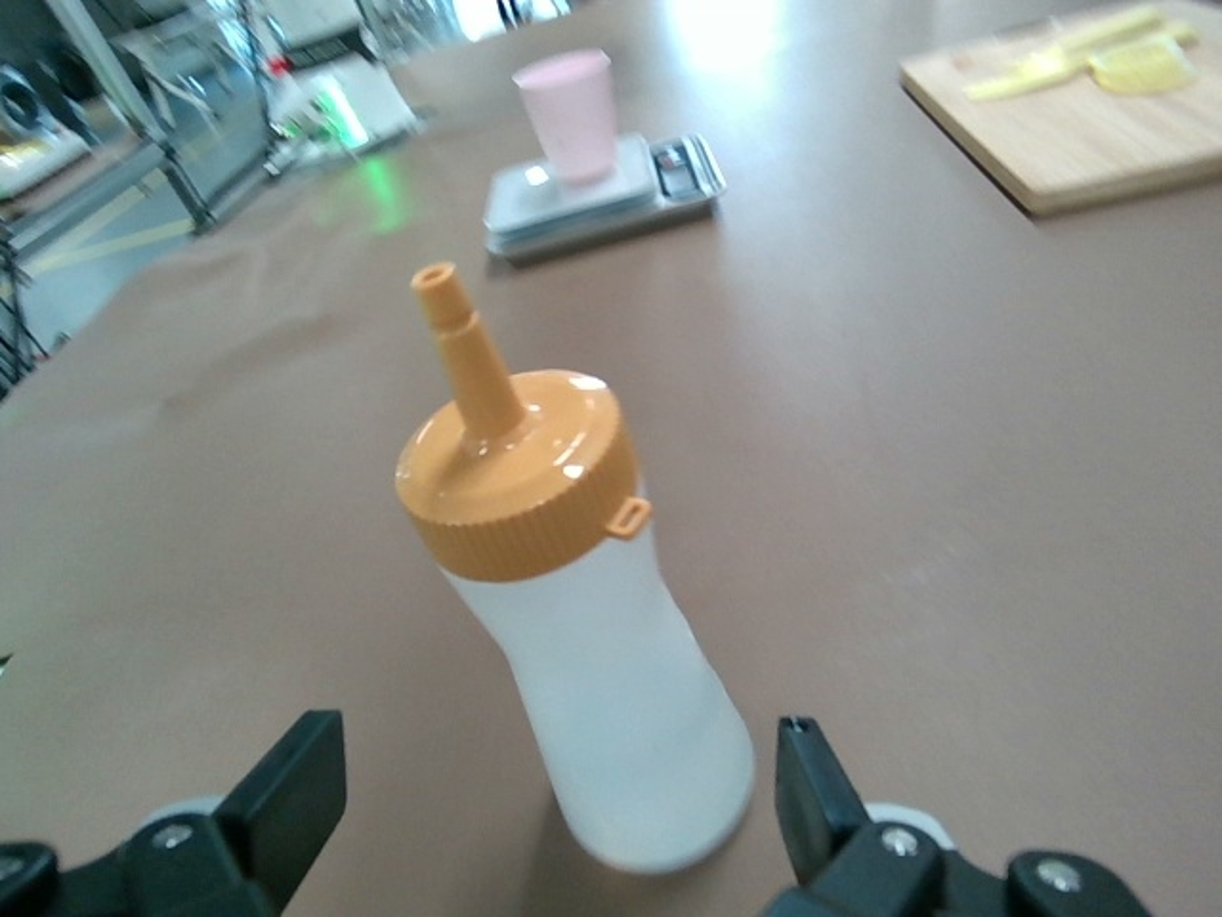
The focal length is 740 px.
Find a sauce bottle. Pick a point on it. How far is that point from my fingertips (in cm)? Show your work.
Where the fingertips would meet: pixel (567, 731), depth ≈ 16.4 cm
Sauce bottle: pixel (573, 631), depth ≈ 16.9 cm
Ahead = object depth - fingertip depth = 16.9 - 16.4 = 0.5 cm
Right of the fingertips ≈ 0.1 cm
Down from the fingertips ≈ -2.1 cm
Straight-line distance = √(ahead² + right² + down²) = √(0.5² + 0.1² + (-2.1)²) = 2.2 cm
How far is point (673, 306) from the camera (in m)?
0.509
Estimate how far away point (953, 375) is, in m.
0.384
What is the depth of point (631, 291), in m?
0.541
